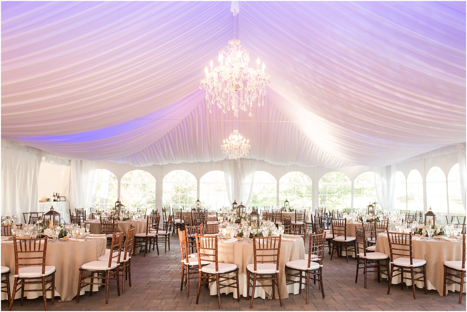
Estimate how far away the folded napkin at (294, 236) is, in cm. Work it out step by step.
Opposite edges: (283, 235), (302, 237)
Real size ≈ 34.0 cm
Size in pixels = √((302 − 283)² + (237 − 235)²) = 19 px
Focal length ≈ 350 px
Distance = focal length × real size ÷ size in pixels = 350 × 34.0 ÷ 19 = 626.3 cm
